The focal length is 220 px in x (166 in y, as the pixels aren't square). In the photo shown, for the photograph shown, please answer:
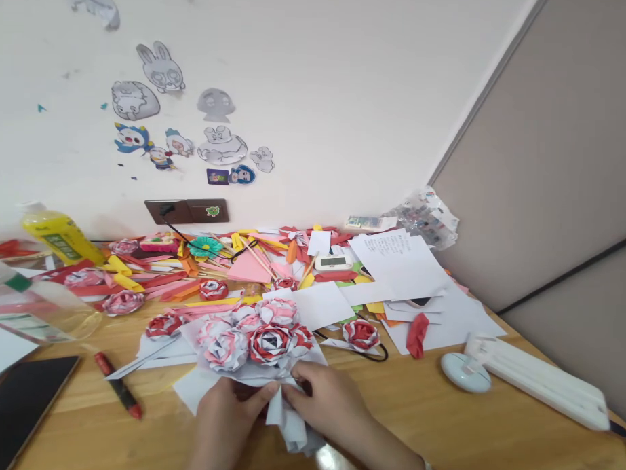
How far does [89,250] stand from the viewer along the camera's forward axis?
429 mm

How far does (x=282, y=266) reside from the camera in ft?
1.617

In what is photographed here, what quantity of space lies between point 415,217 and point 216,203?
522mm

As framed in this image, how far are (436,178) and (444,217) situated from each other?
0.130 metres

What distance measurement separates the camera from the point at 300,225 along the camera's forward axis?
62.2 cm

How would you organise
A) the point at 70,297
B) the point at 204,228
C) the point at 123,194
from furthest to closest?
1. the point at 204,228
2. the point at 123,194
3. the point at 70,297

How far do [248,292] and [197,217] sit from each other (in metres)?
0.273

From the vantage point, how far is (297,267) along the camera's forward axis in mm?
499

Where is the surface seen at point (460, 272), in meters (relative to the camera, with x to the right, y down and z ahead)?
(0.340, 0.114, 0.530)

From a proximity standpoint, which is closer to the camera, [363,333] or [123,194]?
[363,333]

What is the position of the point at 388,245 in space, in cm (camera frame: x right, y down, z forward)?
(18.3, 3.5, 54.3)

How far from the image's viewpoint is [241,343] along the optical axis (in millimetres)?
247

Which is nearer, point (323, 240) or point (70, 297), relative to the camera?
point (70, 297)

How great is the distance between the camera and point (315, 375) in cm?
26.7

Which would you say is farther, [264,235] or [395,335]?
[264,235]

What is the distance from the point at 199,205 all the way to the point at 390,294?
1.583 ft

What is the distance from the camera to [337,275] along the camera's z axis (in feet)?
1.534

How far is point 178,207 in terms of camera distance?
1.558ft

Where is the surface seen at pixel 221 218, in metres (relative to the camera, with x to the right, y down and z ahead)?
(-0.231, -0.056, 0.525)

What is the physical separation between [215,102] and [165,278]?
449 millimetres

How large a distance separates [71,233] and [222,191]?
0.993ft

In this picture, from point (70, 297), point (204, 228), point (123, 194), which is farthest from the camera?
point (204, 228)

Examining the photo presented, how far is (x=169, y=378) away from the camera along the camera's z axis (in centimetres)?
29.5
